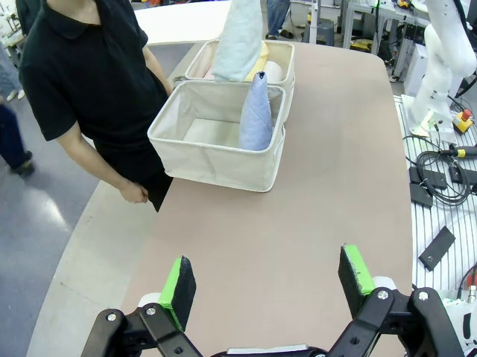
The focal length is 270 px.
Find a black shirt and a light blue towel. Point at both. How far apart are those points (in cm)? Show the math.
Black shirt: at (85, 74), depth: about 55.0 cm
Light blue towel: at (256, 119), depth: about 58.5 cm
Gap in the image plane: about 43.0 cm
Depth gap = 58.5 - 55.0 = 3.5 cm
Total distance = sqrt(gap in the image plane^2 + depth gap^2) = sqrt(43.0^2 + 3.5^2) = 43.1 cm
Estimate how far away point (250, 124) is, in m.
0.591
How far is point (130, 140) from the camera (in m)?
0.753
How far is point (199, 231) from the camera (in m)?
0.585
